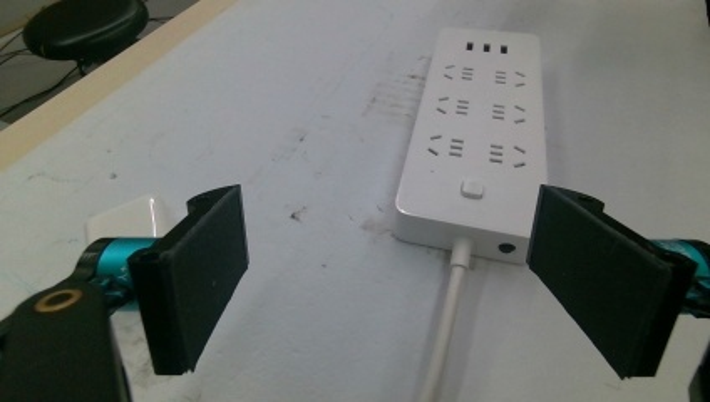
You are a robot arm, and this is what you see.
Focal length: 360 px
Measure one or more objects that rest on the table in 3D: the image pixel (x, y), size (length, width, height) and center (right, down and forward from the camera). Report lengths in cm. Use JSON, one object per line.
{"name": "white power strip", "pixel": [474, 168], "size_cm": [21.2, 8.5, 3.0], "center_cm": [9.1, -5.6, 27.0]}

